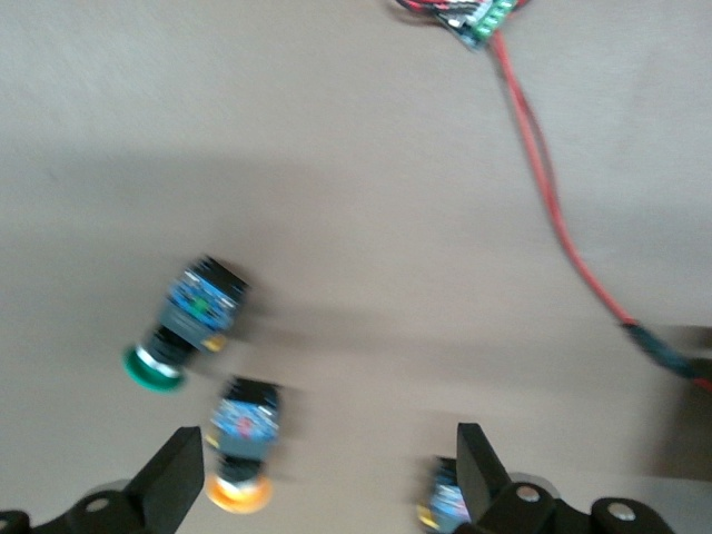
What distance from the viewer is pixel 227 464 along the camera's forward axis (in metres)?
0.277

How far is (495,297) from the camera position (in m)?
0.267

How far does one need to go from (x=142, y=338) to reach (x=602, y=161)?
11.80 inches

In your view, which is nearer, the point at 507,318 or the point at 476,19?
the point at 476,19

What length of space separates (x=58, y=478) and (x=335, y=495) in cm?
20.2

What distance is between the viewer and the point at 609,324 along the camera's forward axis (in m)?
0.271

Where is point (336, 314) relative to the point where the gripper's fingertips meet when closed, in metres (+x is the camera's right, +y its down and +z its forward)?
(-0.004, -0.036, 0.107)

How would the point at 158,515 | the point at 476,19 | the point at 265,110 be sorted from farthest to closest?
the point at 265,110 > the point at 476,19 > the point at 158,515

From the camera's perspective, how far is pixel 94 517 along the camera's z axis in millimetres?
98

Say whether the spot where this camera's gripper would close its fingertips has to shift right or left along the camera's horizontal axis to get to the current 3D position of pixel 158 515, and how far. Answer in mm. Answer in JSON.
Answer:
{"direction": "left", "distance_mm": 44}

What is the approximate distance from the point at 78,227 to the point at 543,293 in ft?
0.934

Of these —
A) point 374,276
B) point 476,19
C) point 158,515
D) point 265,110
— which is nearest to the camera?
point 158,515

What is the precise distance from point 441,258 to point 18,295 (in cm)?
26.5

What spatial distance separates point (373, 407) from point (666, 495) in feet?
0.740

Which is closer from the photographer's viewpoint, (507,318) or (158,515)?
(158,515)

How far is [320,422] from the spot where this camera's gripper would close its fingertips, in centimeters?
13.9

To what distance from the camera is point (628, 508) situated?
0.095m

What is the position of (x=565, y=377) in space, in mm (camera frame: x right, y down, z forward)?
(136, 70, 283)

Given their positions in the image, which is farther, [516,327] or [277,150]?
[516,327]

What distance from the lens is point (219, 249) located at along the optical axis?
26.0 centimetres

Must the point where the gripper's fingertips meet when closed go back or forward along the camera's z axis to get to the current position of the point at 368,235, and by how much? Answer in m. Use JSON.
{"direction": "forward", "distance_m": 0.092}

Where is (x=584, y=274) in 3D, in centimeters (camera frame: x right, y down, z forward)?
(13.7, 0.1, 26.1)

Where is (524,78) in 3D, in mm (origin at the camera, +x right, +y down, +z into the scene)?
(88, -104, 229)

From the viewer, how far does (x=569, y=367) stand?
28.1 centimetres

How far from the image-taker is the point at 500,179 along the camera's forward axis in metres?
0.246

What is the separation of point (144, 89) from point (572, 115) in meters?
0.234

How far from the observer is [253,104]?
23.4 centimetres
